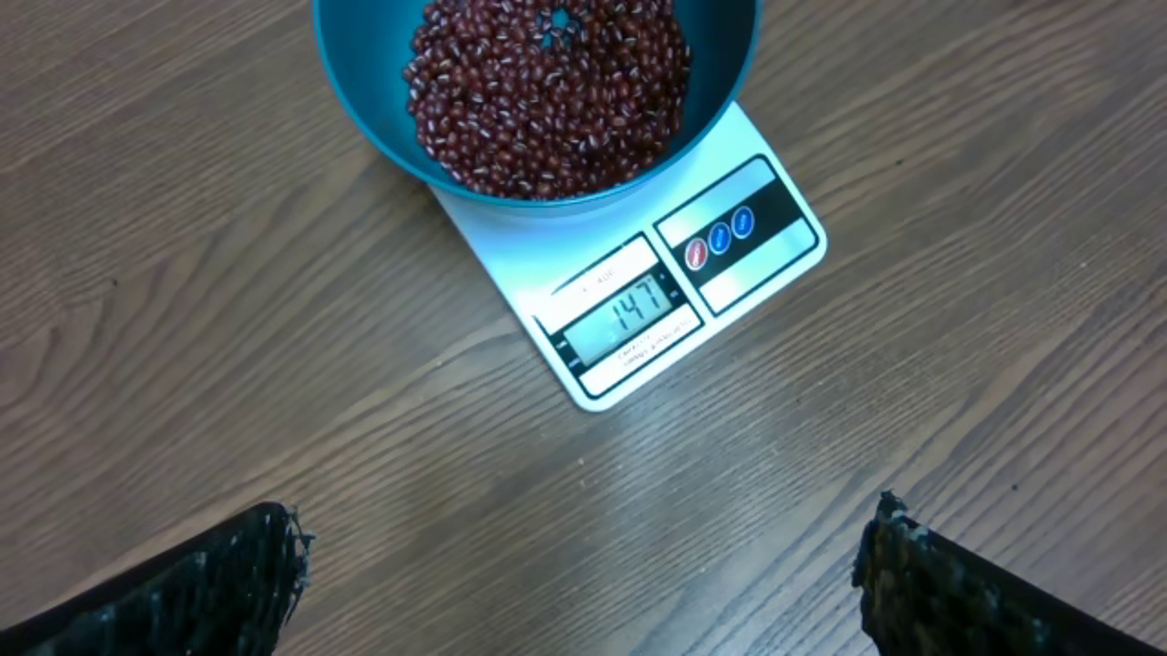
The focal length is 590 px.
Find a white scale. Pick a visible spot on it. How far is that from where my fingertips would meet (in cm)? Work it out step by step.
Where the fingertips would meet: at (579, 539), depth ≈ 9.5 cm
White scale: at (629, 276), depth ≈ 29.0 cm
Ahead = object depth - fingertip depth = 29.0 - 9.5 = 19.5 cm
Right of the fingertips ≈ 2.3 cm
Down from the fingertips ≈ -6.0 cm
Distance = √(ahead² + right² + down²) = √(19.5² + 2.3² + (-6.0)²) = 20.5 cm
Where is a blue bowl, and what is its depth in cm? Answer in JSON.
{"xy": [367, 28], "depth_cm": 24.6}
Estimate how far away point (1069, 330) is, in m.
0.309
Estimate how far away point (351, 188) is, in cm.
31.4
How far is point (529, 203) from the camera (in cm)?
20.8
